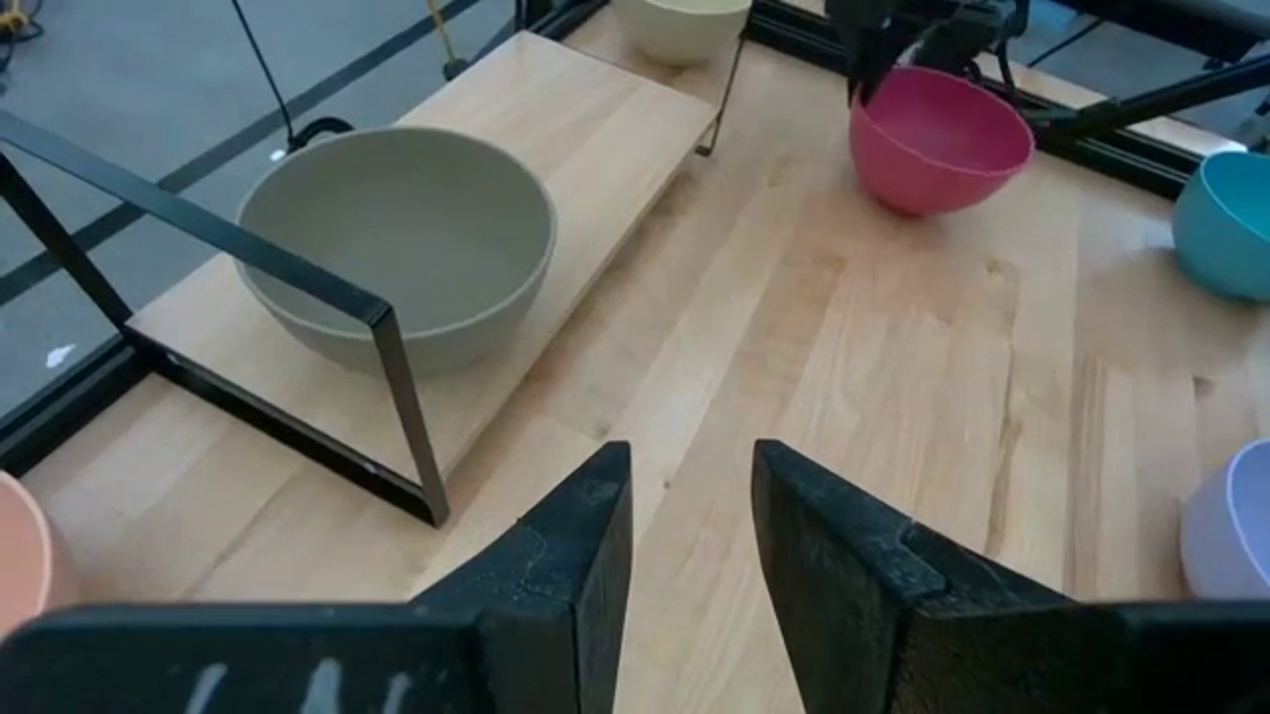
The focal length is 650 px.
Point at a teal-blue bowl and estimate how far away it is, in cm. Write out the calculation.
Pixel: (1205, 254)
Opposite edges: (1221, 153), (1221, 294)
Size in pixels = 294 − 153 = 141 px
Actual size ≈ 12.8 cm
Distance = focal length × actual size ÷ size in pixels = 650 × 12.8 ÷ 141 = 59.0 cm
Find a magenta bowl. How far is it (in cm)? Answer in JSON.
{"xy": [941, 137], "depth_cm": 59.1}
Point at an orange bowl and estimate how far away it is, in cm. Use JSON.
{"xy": [36, 572], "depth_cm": 24.8}
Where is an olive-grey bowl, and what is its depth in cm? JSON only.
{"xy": [403, 205], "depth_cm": 36.2}
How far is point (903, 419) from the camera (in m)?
0.430
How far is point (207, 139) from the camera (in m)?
1.678
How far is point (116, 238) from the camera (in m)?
1.451
